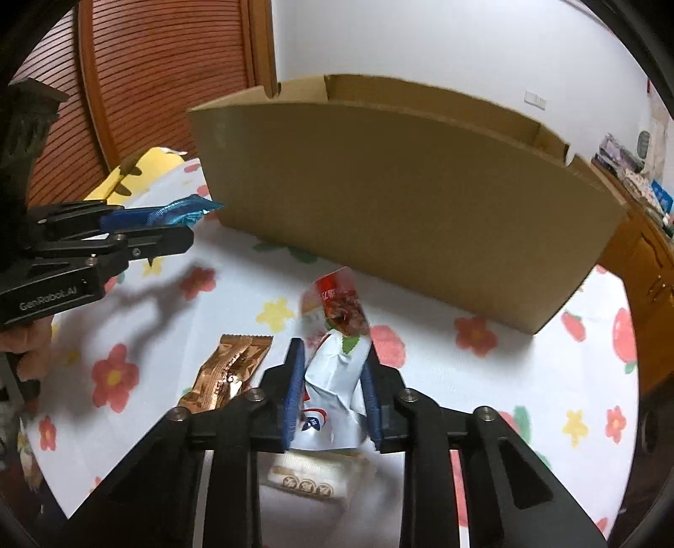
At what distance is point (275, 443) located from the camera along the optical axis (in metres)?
0.06

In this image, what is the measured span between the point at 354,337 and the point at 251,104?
145mm

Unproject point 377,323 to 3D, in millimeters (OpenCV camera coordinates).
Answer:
(32, 29, 169)

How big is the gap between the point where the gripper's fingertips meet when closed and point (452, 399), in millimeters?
80

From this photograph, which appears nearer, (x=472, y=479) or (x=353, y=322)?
(x=472, y=479)

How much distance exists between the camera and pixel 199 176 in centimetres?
33.8

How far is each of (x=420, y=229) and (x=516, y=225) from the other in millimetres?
57

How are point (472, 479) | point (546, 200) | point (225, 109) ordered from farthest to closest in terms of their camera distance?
point (225, 109) > point (546, 200) > point (472, 479)

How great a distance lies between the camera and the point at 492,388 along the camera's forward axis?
0.13 m

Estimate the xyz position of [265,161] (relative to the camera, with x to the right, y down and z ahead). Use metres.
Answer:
(-0.044, -0.080, 0.160)

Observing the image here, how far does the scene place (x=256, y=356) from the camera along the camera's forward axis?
0.15 meters

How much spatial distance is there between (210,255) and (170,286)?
1.82 inches

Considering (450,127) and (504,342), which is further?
(504,342)

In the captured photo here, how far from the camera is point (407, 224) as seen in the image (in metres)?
0.15

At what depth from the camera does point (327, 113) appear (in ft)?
0.38

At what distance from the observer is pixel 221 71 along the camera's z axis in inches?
27.57

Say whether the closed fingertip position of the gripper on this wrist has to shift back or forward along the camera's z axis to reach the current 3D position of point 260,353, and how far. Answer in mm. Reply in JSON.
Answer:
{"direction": "forward", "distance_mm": 21}

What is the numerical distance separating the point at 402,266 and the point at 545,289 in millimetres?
102

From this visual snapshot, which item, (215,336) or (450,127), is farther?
(215,336)

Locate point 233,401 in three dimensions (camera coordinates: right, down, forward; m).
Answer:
(-0.031, 0.039, 0.072)

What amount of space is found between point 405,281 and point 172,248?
0.519 ft

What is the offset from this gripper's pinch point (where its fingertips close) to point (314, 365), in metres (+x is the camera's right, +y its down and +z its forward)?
(-0.007, -0.001, -0.027)

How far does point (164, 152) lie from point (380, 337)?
0.68 m

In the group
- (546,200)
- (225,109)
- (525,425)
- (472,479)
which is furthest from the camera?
(225,109)

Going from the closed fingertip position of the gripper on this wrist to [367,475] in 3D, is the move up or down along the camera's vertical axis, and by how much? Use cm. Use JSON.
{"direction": "down", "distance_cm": 6.5}

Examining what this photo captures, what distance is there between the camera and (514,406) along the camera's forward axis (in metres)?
0.12

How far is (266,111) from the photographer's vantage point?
128mm
